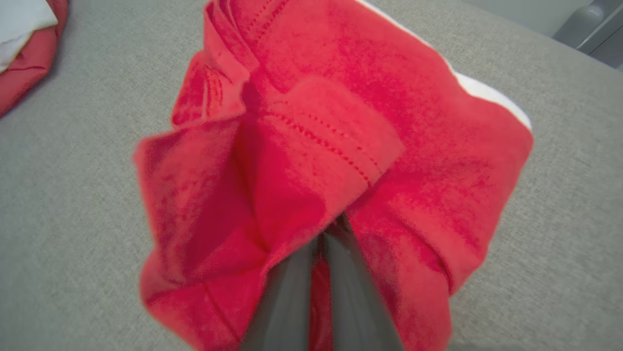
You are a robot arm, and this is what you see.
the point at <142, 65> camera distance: 191mm
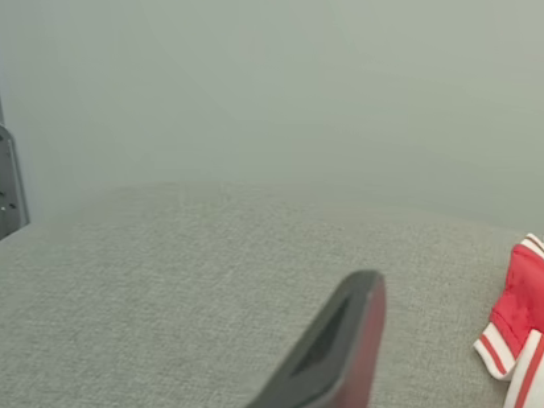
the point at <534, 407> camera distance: 224mm
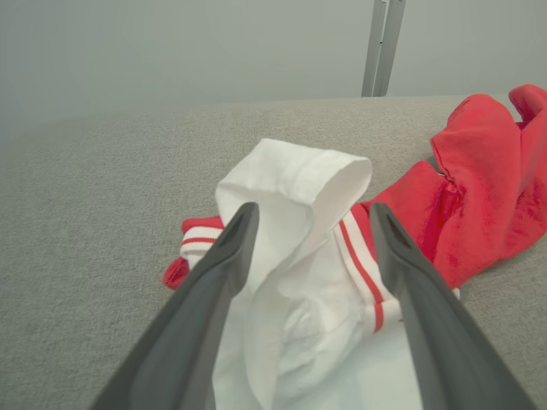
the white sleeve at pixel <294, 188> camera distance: 117mm
